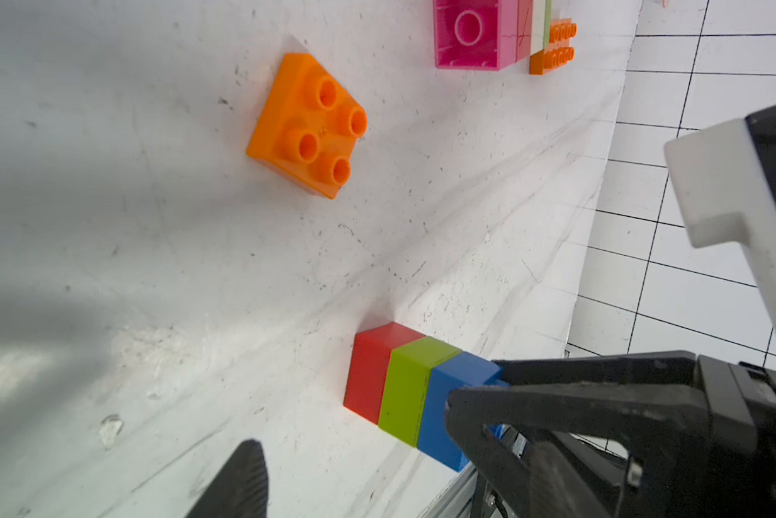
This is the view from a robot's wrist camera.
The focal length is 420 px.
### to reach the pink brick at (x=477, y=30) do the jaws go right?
Yes

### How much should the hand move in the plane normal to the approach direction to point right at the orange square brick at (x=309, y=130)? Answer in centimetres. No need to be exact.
Left 3 cm; up 6 cm

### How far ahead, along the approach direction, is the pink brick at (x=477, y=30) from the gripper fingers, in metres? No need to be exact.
0.13 m

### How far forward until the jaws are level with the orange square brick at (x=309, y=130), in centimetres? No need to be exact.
5 cm

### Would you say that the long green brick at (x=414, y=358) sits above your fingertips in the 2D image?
Yes

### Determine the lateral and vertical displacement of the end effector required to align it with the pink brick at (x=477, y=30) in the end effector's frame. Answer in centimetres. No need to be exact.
Right 3 cm; up 7 cm

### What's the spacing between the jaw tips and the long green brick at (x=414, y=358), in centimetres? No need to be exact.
7 cm

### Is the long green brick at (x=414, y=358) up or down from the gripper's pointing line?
Down

